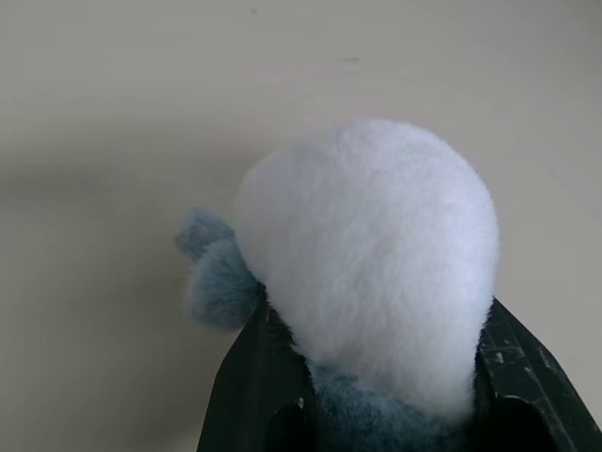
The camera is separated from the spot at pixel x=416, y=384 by 6 centimetres.
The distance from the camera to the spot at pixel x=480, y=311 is 7 centimetres.
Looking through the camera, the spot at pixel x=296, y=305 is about 7 centimetres away.
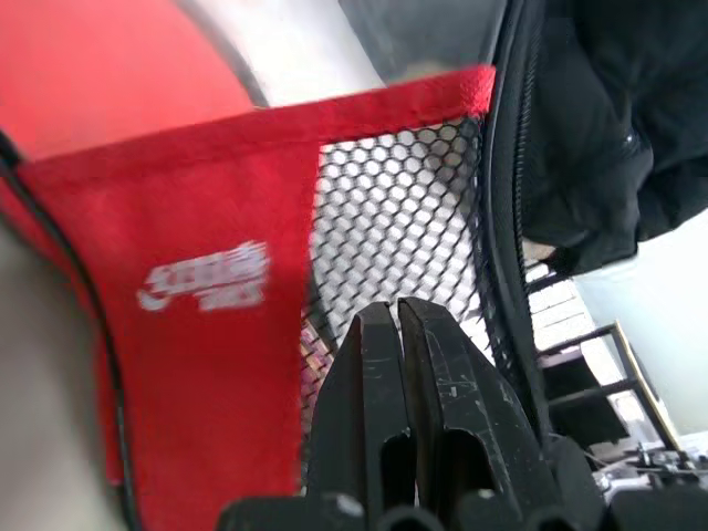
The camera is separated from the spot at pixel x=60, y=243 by 12 centimetres.
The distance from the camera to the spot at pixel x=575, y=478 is 6 centimetres.
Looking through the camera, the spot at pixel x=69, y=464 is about 12 centimetres away.
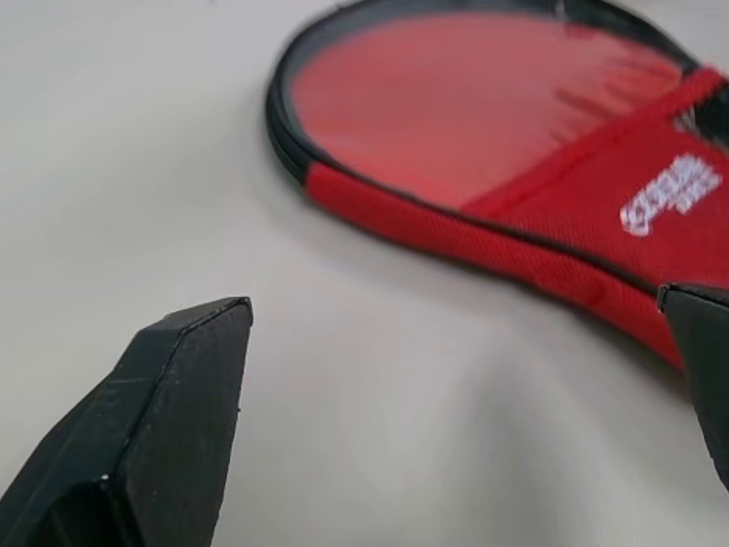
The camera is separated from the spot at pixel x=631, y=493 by 12 centimetres.
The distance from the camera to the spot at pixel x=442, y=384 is 15 centimetres.
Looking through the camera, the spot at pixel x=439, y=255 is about 18 centimetres away.
